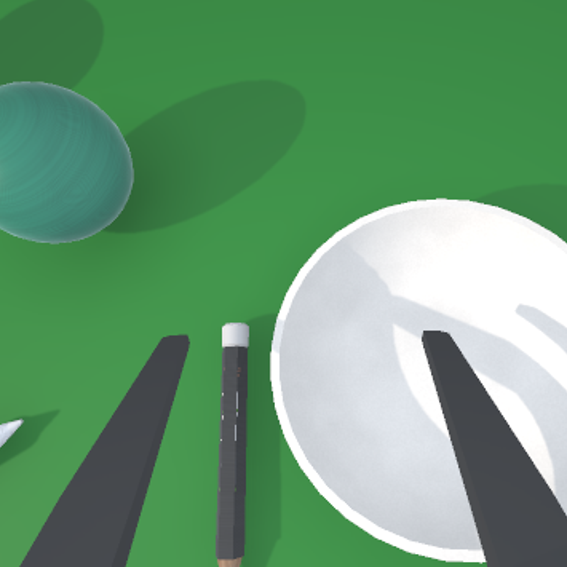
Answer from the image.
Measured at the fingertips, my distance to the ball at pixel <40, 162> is 116 mm.
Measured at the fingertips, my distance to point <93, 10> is 258 mm.
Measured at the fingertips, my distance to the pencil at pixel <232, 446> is 56 mm.
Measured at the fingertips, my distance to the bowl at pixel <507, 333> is 79 mm.
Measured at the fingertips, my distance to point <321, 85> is 140 mm.
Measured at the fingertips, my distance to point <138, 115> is 168 mm.
